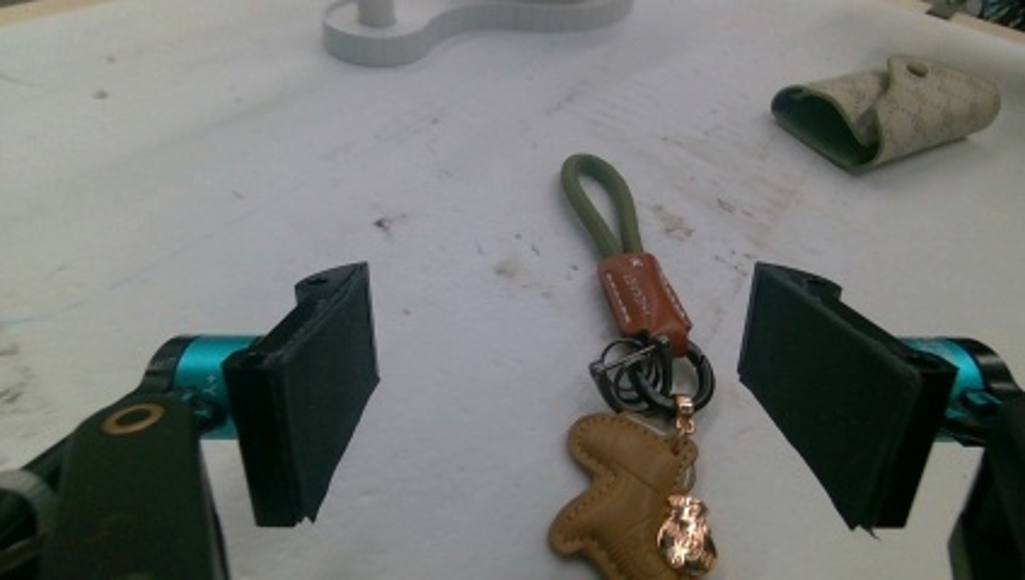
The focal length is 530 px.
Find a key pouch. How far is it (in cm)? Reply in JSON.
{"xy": [873, 114], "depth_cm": 24.9}
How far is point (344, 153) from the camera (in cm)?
22.6
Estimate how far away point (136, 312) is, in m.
0.160
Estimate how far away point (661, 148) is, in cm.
25.8
